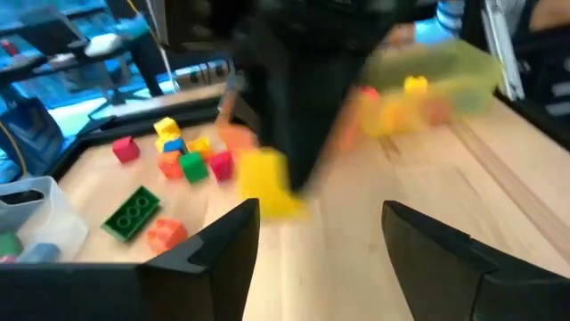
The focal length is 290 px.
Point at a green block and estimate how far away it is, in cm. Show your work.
Location: (129, 218)
Edge pixels: (113, 235), (153, 194)
Size in pixels = √((153 - 113)² + (235 - 194)²) = 57 px
Real size ≈ 6.7 cm
Depth = focal length · real size / size in pixels = 290 · 6.7 / 57 = 34.1 cm
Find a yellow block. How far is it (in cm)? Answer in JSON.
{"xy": [199, 145], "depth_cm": 44.1}
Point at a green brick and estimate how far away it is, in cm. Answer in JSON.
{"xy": [11, 244], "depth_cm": 35.7}
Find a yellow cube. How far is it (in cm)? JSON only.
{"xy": [166, 128], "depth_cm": 50.4}
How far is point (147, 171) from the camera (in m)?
0.46
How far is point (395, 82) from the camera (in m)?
0.49
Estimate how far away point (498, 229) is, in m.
0.26
